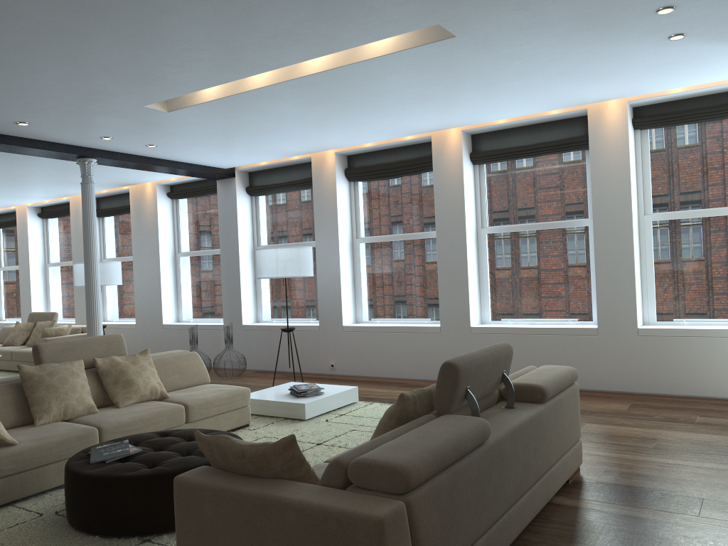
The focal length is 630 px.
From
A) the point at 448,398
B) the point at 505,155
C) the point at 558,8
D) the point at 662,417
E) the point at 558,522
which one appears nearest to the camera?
the point at 448,398

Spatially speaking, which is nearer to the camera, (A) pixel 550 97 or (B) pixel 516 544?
(B) pixel 516 544

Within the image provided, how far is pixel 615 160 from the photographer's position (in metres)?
6.54

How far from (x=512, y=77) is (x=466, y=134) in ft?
7.07

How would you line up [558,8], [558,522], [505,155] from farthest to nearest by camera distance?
[505,155]
[558,8]
[558,522]

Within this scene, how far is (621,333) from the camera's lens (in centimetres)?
656

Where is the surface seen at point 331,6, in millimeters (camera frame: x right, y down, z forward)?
(-195, -1611, 3805)

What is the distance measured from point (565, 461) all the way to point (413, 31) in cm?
312

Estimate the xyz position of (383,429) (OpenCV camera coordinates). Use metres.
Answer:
(0.09, 0.73, 2.95)

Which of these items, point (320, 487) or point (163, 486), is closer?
point (320, 487)

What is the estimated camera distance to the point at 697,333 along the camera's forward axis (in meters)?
6.17

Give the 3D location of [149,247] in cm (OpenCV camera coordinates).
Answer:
(-359, -42, 1055)

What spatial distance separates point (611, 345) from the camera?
6612mm

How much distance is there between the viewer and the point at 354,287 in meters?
8.73

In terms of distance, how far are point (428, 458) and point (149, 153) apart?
668 cm

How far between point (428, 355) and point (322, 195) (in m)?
2.62

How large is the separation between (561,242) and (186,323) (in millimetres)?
6096

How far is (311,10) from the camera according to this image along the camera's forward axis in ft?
12.6

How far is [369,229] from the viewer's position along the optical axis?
8.64 metres

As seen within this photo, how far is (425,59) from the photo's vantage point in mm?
4852

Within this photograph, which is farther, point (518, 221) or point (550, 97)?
point (518, 221)

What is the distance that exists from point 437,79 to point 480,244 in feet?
9.11

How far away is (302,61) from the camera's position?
4772mm
